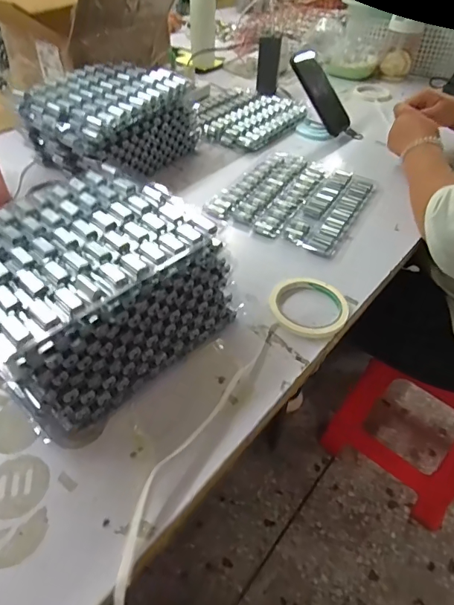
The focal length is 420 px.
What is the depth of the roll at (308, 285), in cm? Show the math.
Edge pixels: (270, 308), (349, 308)
Actual span: about 10.0 cm
Apparent span = 349 - 270 = 79 px
Depth = focal length * actual span / apparent span = 420 * 10.0 / 79 = 53.2 cm
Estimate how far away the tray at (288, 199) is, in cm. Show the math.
Edge pixels: (216, 194), (345, 237)
Actual span: about 22.6 cm
Apparent span = sqrt((345 - 216)^2 + (237 - 194)^2) = 136 px
Depth = focal length * actual span / apparent span = 420 * 22.6 / 136 = 69.8 cm
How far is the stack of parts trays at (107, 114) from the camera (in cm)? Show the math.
Edge pixels: (20, 119), (196, 119)
Actual span: about 31.4 cm
Apparent span = 196 - 20 = 176 px
Depth = focal length * actual span / apparent span = 420 * 31.4 / 176 = 74.9 cm
